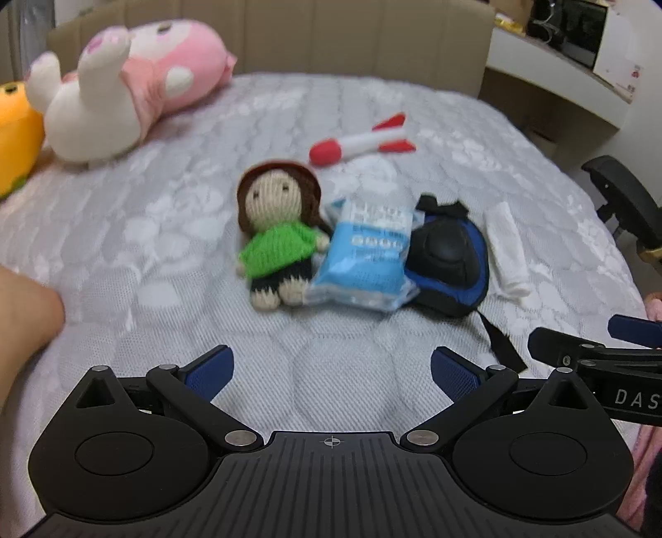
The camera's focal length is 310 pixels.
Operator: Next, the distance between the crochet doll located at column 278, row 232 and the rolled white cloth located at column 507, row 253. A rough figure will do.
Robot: 22 cm
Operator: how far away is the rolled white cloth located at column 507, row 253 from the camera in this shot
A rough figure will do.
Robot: 27 cm
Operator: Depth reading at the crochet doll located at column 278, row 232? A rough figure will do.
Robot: 24 cm
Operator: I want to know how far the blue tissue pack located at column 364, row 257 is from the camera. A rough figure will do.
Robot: 23 cm
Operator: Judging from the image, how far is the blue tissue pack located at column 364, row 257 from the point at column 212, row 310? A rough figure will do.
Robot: 13 cm
